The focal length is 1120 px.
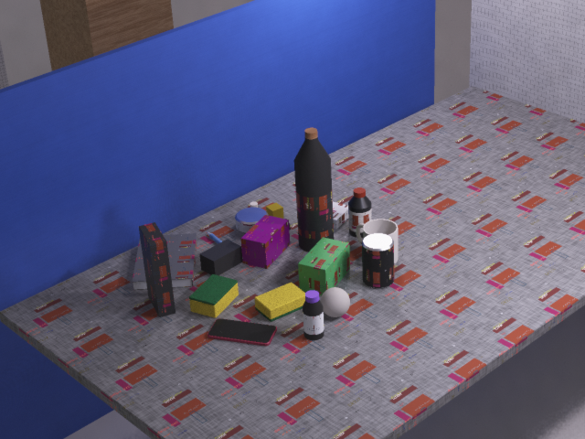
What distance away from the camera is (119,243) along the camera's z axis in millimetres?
3018

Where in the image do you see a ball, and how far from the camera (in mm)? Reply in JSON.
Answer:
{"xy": [335, 302], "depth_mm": 2474}

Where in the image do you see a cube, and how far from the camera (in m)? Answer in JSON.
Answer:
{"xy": [275, 210], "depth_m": 2.884}

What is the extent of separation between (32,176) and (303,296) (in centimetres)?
75.1

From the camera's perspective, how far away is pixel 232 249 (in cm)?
270.4

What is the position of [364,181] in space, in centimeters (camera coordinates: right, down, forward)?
(19.6, -10.3, 306.1)

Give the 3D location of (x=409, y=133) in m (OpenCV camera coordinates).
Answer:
(0.343, -0.251, 3.301)

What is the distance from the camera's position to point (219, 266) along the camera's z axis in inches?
105.57

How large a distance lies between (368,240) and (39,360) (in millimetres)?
982

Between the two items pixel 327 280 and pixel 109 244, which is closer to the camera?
pixel 327 280

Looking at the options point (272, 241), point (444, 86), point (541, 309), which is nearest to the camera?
point (541, 309)

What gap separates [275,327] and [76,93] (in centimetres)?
78.8

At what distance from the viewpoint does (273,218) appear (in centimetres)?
276.9

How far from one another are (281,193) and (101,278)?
57.8 cm

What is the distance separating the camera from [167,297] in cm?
253.3

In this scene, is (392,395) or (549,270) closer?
(392,395)

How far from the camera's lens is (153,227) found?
8.264ft

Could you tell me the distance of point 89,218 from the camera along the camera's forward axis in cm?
291.7

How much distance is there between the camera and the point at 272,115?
325.4 cm
